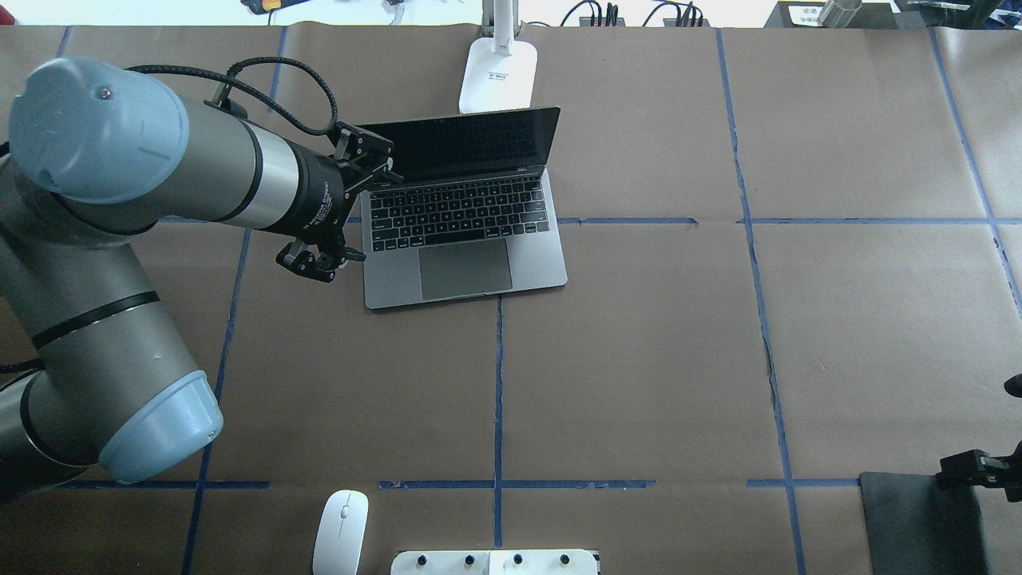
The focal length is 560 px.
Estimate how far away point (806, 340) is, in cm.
82.9
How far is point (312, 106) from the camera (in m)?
0.969
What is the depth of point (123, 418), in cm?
34.7
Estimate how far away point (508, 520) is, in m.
0.739
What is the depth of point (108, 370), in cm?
34.5
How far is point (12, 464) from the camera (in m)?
0.359
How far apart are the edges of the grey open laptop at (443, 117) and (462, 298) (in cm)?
30.4
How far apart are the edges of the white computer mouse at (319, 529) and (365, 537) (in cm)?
5.8
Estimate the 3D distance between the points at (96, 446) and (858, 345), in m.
0.907
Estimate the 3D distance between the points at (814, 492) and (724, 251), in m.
0.366
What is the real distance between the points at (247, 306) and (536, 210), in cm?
46.5
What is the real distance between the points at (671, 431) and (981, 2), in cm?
109.5
